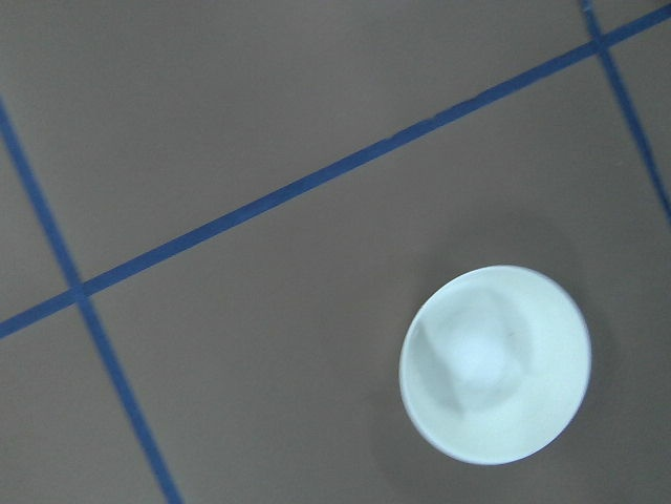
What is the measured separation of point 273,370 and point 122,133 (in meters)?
0.19

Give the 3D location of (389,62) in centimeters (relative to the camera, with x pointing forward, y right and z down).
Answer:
(34.3, 3.8, -13.5)

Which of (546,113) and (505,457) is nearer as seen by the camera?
(505,457)

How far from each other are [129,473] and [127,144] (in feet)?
0.74

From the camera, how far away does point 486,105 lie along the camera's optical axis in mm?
347

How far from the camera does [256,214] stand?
33.8 cm

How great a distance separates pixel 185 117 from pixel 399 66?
0.505 feet

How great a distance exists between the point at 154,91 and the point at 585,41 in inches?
12.13

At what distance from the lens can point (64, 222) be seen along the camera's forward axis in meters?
0.33

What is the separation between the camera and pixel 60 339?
0.33 meters

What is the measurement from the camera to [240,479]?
338 millimetres

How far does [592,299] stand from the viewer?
13.73 inches

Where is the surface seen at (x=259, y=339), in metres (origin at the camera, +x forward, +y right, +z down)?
(0.338, -0.053, 0.059)

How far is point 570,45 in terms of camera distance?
1.148ft

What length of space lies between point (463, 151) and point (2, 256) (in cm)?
32.5

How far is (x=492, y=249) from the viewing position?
1.136 ft

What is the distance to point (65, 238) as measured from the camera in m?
0.33

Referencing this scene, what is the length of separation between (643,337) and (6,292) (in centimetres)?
44.7

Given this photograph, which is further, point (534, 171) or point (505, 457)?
point (534, 171)

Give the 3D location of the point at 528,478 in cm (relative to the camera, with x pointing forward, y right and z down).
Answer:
(35.0, 13.9, 16.1)
